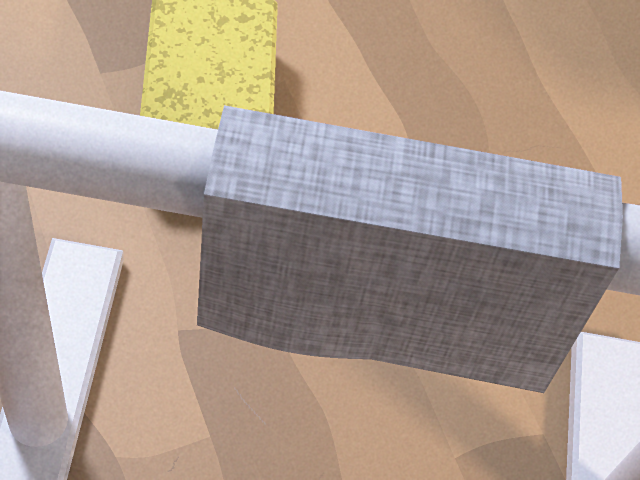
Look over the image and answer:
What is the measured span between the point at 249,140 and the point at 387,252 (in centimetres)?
4.3

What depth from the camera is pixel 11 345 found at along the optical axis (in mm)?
390

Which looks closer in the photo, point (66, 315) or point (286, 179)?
point (286, 179)

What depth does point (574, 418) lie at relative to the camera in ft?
1.64

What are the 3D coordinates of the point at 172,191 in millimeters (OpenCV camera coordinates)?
(-36, -12, 300)

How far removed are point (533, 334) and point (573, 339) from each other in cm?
1.1

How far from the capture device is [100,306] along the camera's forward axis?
1.641 feet

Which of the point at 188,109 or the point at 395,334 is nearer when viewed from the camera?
the point at 395,334

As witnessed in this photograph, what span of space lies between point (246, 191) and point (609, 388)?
26.3 cm

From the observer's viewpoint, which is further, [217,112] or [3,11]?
[3,11]

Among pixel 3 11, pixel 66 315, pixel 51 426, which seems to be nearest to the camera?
pixel 51 426

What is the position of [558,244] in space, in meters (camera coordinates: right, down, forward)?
(0.057, 0.001, 0.296)

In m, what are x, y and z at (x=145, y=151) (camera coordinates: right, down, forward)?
(-0.042, -0.021, 0.298)

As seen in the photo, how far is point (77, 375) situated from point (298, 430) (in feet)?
0.30

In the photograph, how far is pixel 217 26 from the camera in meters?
0.55

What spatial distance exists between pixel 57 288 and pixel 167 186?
21.7 cm

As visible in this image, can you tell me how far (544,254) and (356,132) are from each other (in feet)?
0.18

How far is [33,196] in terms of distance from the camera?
0.54m

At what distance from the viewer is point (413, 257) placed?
30.3cm

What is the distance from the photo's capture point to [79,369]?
19.12 inches

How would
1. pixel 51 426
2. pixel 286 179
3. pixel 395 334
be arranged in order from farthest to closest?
pixel 51 426, pixel 395 334, pixel 286 179

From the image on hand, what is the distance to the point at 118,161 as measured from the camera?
0.30 metres

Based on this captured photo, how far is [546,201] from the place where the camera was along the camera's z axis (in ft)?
0.98
